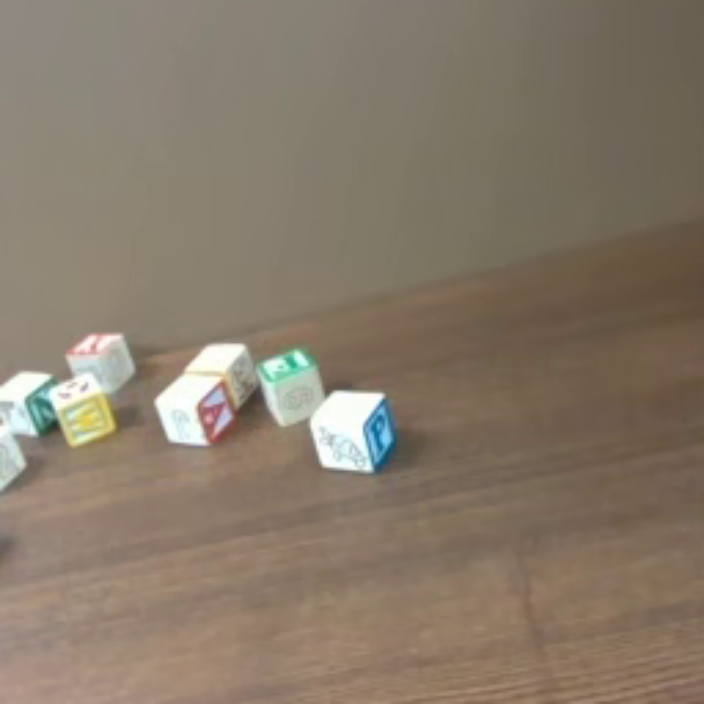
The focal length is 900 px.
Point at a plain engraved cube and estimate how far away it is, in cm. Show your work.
Position in the image: (350, 419)
Edge pixels: (312, 431), (394, 431)
Size in the image = 394 - 312 = 82 px
Actual size ≈ 4.2 cm
Distance from the camera = focal length × actual size / size in the image = 900 × 4.2 / 82 = 46.1 cm
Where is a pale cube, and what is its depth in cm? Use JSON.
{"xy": [290, 375], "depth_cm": 50.7}
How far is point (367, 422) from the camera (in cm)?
44.5
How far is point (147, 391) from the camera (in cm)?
59.7
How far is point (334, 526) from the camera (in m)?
0.422
